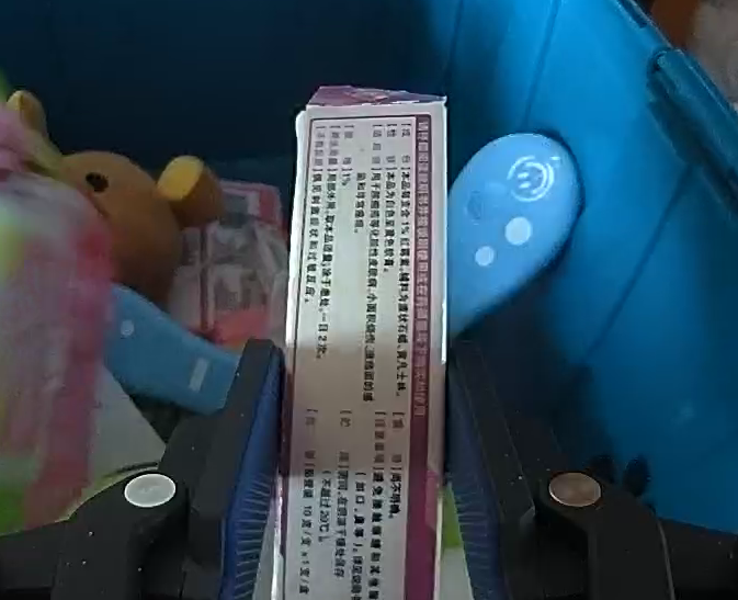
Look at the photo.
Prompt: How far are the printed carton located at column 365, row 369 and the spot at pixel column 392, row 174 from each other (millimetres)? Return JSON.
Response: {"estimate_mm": 35}

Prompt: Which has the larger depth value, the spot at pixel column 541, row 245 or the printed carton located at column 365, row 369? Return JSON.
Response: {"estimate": "spot at pixel column 541, row 245"}

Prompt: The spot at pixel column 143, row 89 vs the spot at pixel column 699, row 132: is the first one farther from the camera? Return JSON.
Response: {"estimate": true}

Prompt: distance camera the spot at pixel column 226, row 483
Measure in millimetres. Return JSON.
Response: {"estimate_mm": 88}

